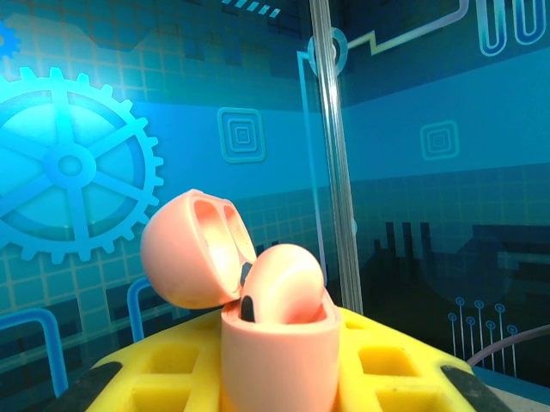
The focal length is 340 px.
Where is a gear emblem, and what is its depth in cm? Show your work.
Position in the image: (81, 162)
Endpoints: (81, 74), (81, 259)
Span in pixels = 259 - 74 = 185 px
Real span ≈ 28.7 cm
Distance = focal length * real span / span in pixels = 340 * 28.7 / 185 = 52.7 cm
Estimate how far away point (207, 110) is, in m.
0.657
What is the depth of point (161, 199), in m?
0.594
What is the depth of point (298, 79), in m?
0.823
